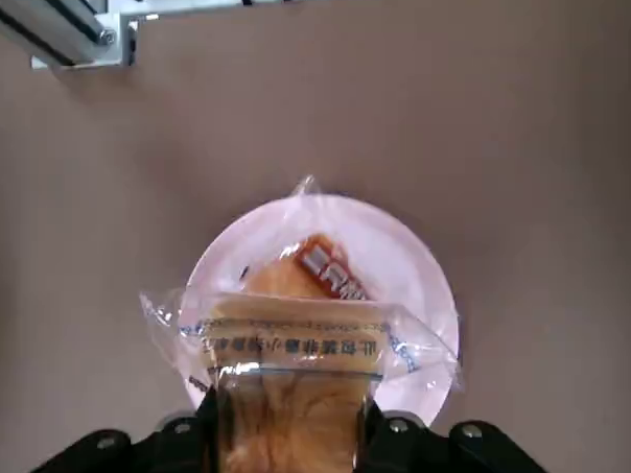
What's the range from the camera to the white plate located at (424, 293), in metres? 0.266
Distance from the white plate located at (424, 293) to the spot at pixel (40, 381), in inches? 11.3
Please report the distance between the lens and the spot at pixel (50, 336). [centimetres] 30.0
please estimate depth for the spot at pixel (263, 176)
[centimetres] 29.5
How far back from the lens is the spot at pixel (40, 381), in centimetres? 29.8
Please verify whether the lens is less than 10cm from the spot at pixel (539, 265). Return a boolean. false
